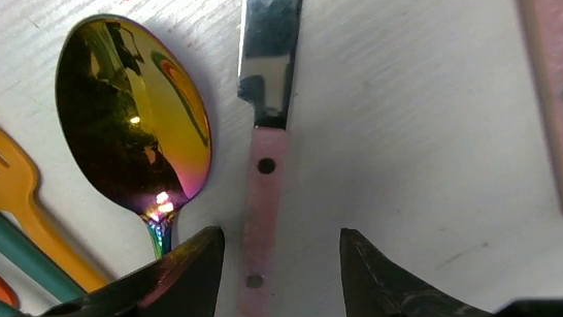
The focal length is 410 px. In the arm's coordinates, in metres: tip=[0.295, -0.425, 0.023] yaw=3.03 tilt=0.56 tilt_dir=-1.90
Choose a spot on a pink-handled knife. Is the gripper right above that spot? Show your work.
Pink-handled knife: pixel (261, 198)
Spot straight below the gripper: (279, 234)
Gap right in the picture ≈ -0.006 m
Gap up in the picture ≈ 0.015 m
Picture right, in the arm's axes = (cos(yaw), sin(yaw)) = (cos(3.03), sin(3.03)) = (-0.994, 0.111)
Picture up, in the arm's axes = (-sin(yaw), cos(yaw)) = (-0.111, -0.994)
Move = gap right × picture right + gap up × picture up = -0.006 × (-0.994, 0.111) + 0.015 × (-0.111, -0.994) = (0.004, -0.016) m
Goal = tip + move = (0.295, -0.425) + (0.004, -0.016) = (0.299, -0.441) m
Length of the move = √(0.004² + (-0.016)²) = 0.016 m
Lined up (within 0.02 m)? 0.016 < 0.02, so yes
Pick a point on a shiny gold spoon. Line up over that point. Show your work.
Shiny gold spoon: pixel (132, 116)
Spot straight below the gripper: (279, 234)
Gap right in the picture ≈ -0.041 m
Gap up in the picture ≈ 0.049 m
Picture right, in the arm's axes = (cos(yaw), sin(yaw)) = (cos(3.03), sin(3.03)) = (-0.994, 0.111)
Picture up, in the arm's axes = (-sin(yaw), cos(yaw)) = (-0.111, -0.994)
Move = gap right × picture right + gap up × picture up = -0.041 × (-0.994, 0.111) + 0.049 × (-0.111, -0.994) = (0.035, -0.053) m
Goal = tip + move = (0.295, -0.425) + (0.035, -0.053) = (0.330, -0.478) m
Length of the move = √(0.035² + (-0.053)²) = 0.064 m
Lined up before the move (within 0.02 m)? 0.064 ≥ 0.02, so no
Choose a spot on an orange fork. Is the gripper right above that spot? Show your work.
Orange fork: pixel (13, 188)
Spot straight below the gripper: (279, 234)
Gap right in the picture ≈ -0.088 m
Gap up in the picture ≈ 0.022 m
Picture right, in the arm's axes = (cos(yaw), sin(yaw)) = (cos(3.03), sin(3.03)) = (-0.994, 0.111)
Picture up, in the arm's axes = (-sin(yaw), cos(yaw)) = (-0.111, -0.994)
Move = gap right × picture right + gap up × picture up = -0.088 × (-0.994, 0.111) + 0.022 × (-0.111, -0.994) = (0.085, -0.032) m
Goal = tip + move = (0.295, -0.425) + (0.085, -0.032) = (0.380, -0.457) m
Length of the move = √(0.085² + (-0.032)²) = 0.091 m
Lined up (within 0.02 m)? 0.091 ≥ 0.02, so no
